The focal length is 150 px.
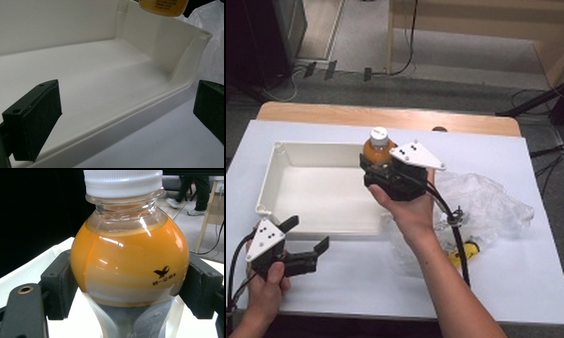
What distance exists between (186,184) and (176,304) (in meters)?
3.103

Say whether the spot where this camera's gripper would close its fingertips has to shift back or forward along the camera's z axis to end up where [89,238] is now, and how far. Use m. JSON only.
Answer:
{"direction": "back", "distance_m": 0.043}

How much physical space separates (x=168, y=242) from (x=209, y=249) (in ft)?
5.909

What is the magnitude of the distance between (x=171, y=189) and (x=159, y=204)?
39.6 centimetres

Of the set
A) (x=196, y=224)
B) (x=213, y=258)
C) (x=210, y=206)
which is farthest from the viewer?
(x=196, y=224)

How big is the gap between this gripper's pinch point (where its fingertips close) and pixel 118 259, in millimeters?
53

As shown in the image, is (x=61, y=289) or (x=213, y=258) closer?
(x=61, y=289)

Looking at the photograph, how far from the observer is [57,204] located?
1.235 metres

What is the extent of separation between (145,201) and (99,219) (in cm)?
2.2

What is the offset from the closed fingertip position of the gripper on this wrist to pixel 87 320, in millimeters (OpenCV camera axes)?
(-58, 116, 168)

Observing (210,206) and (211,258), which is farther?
(211,258)

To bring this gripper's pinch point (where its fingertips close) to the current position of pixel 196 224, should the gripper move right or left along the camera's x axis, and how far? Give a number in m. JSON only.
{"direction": "right", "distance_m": 1.135}

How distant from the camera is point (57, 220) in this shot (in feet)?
4.154

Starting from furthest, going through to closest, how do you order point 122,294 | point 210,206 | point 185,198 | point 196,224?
point 185,198 → point 196,224 → point 210,206 → point 122,294

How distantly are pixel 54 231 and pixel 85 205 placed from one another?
366mm

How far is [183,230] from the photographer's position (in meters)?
1.925

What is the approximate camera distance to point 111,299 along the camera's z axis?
0.215 ft

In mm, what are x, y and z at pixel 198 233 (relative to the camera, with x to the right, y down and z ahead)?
(1062, -254, 1829)

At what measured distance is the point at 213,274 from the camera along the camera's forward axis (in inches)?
2.78

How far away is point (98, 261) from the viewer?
0.064 m

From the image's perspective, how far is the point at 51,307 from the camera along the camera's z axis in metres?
0.075

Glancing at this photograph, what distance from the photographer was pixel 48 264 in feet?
1.122

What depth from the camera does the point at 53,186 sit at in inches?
45.86

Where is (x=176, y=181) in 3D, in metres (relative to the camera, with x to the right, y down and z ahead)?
(1.186, -1.343, 2.765)

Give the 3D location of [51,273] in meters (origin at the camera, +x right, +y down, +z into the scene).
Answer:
(-0.029, 0.009, 0.073)

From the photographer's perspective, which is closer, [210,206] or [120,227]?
[120,227]

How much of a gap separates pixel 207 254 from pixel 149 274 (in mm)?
1728
